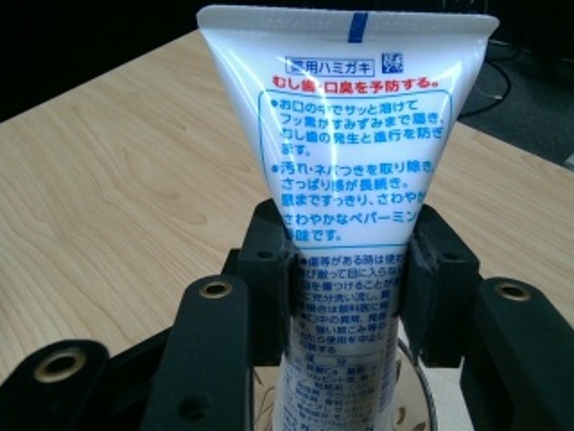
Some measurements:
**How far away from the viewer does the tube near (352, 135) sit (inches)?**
About 3.2 inches from the camera.

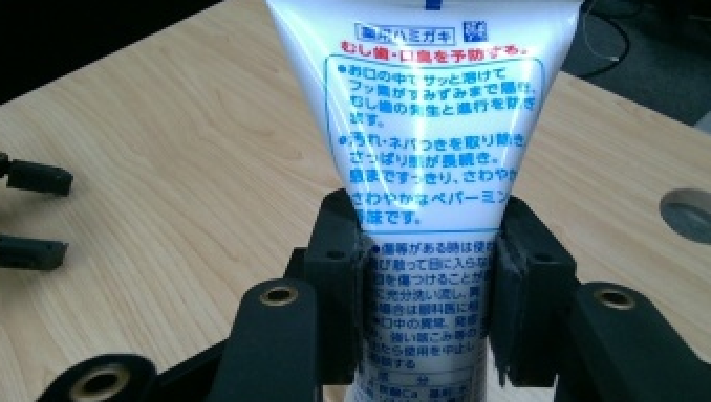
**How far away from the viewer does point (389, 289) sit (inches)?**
About 3.4 inches from the camera.

